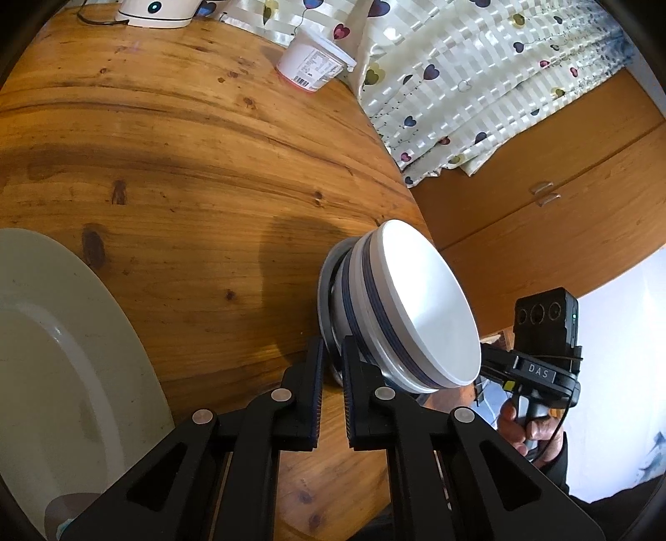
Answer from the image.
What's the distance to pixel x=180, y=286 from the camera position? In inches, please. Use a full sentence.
Relative to the camera, pixel x=180, y=286 sits at a depth of 4.7 in.
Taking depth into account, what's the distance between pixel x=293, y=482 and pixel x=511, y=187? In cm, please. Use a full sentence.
Pixel x=511, y=187 lies at a distance from pixel x=293, y=482 of about 108.8 cm.
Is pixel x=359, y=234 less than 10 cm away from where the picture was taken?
No
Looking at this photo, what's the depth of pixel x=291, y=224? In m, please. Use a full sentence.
The z-distance from the camera to pixel x=291, y=224 is 0.196 m.
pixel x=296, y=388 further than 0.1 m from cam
No
